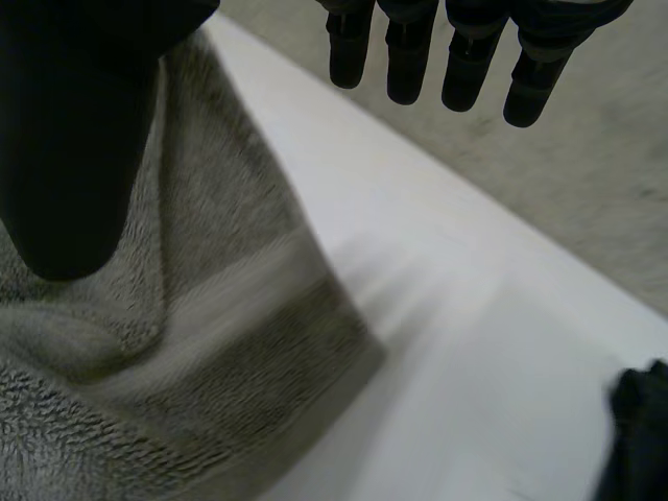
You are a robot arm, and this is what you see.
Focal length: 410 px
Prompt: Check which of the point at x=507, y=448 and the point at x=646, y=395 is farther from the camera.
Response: the point at x=646, y=395

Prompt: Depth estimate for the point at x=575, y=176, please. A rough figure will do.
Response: approximately 20 inches

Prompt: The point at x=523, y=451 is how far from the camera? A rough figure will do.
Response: approximately 10 inches

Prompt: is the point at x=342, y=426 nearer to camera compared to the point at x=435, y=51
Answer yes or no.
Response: yes

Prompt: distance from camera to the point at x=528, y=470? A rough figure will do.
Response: approximately 9 inches

